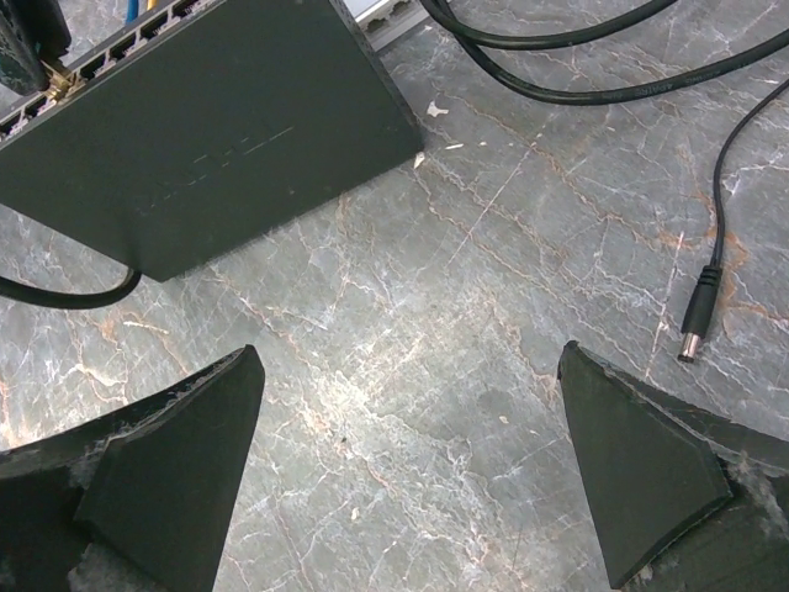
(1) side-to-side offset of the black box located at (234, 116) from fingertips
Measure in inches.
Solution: Left 2.7 inches.
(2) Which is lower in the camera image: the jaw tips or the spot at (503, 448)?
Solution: The spot at (503, 448).
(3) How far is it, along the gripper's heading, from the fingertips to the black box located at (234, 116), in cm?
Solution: 10.1 centimeters.
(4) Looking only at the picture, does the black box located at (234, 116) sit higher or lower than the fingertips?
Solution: Higher.
